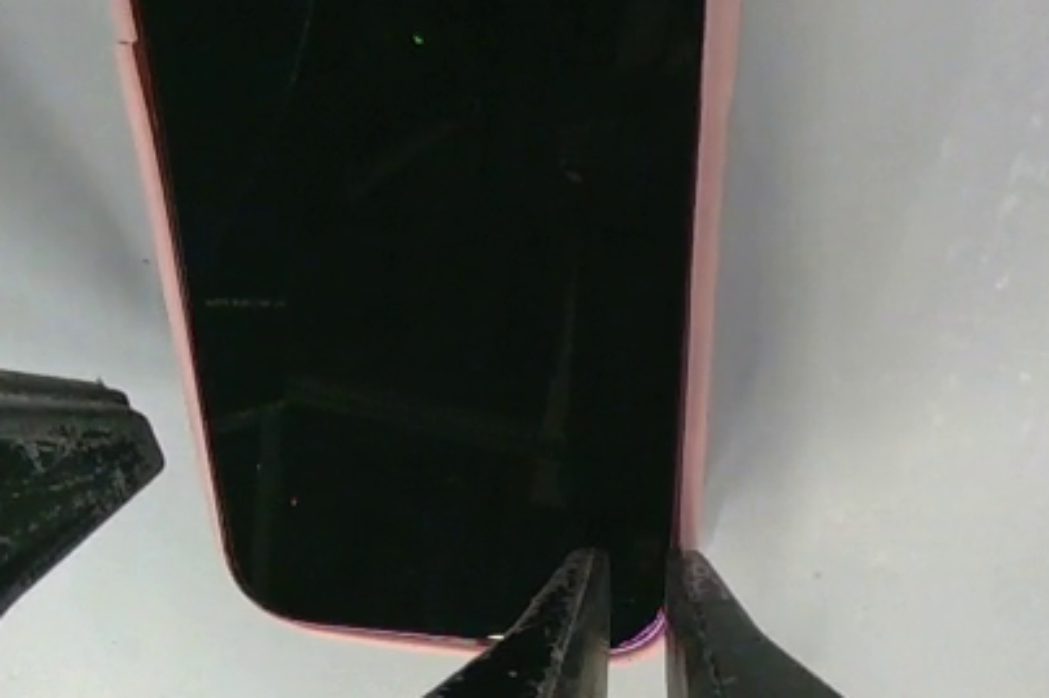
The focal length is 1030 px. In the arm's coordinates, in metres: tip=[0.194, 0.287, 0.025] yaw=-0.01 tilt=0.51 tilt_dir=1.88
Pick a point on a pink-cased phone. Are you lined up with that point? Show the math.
Pink-cased phone: pixel (149, 156)
Going straight down, the gripper lands at: (631, 525)
Error right in the picture ~ -0.065 m
Error up in the picture ~ 0.055 m
Picture right, in the arm's axes = (cos(yaw), sin(yaw)) = (cos(-0.01), sin(-0.01)) = (1.000, -0.010)
Picture up, in the arm's axes = (-sin(yaw), cos(yaw)) = (0.010, 1.000)
Move = error right * picture right + error up * picture up = -0.065 * (1.000, -0.010) + 0.055 * (0.010, 1.000) = (-0.064, 0.056) m
Target = tip + move = (0.194, 0.287) + (-0.064, 0.056) = (0.130, 0.343) m
Length of the move = sqrt((-0.064)**2 + 0.056**2) = 0.085 m
Lined up (within 0.02 m)? 0.085 >= 0.02, so no
